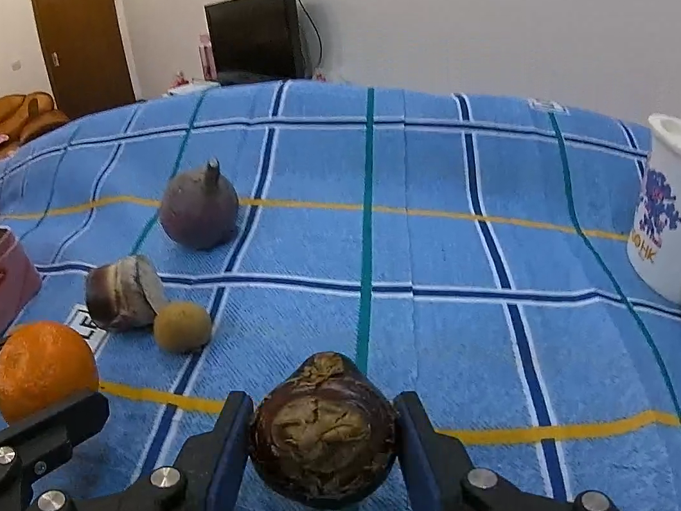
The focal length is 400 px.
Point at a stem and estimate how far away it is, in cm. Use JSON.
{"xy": [200, 211], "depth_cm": 22.1}
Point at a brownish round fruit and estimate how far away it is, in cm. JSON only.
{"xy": [182, 327], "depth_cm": 17.3}
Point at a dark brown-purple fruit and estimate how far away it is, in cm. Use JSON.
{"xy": [324, 431], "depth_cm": 9.7}
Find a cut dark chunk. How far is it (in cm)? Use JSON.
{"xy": [123, 292], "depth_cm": 17.5}
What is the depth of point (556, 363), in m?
0.152
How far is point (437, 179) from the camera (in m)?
0.264
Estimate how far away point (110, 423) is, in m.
0.151
